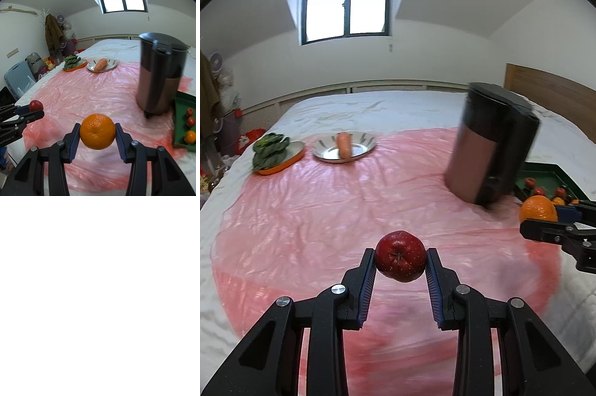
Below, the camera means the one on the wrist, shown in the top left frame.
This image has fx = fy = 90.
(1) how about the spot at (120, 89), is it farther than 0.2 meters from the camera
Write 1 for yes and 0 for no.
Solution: 1
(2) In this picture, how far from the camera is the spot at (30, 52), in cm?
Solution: 124.0 centimeters.
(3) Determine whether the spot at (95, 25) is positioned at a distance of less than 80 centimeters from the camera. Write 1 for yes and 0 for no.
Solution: 0
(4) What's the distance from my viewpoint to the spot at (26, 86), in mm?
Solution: About 1141 millimeters.
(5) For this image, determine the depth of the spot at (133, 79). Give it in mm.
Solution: The depth is 388 millimeters.
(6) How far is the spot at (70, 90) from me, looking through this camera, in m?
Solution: About 0.410 meters from the camera.
